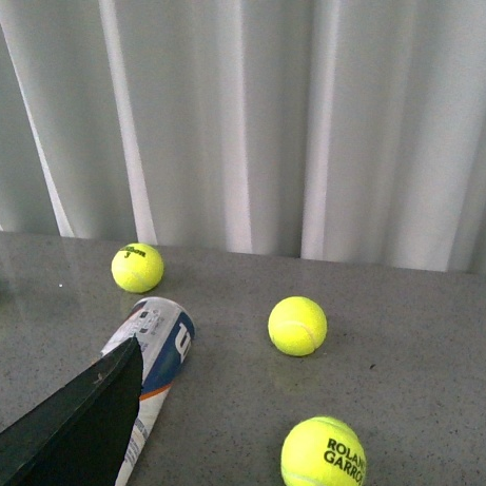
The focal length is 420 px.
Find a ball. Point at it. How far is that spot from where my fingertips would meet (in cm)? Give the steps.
Where the fingertips would meet: pixel (309, 352), depth ≈ 10.0 cm
Ball: pixel (324, 463), depth ≈ 30.2 cm
Ahead = object depth - fingertip depth = 30.2 - 10.0 = 20.2 cm
Right of the fingertips ≈ 2.6 cm
Down from the fingertips ≈ 12.6 cm
Distance = √(ahead² + right² + down²) = √(20.2² + 2.6² + 12.6²) = 23.9 cm
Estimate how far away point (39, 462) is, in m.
0.06
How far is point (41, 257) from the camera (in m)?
0.66
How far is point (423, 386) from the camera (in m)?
0.45
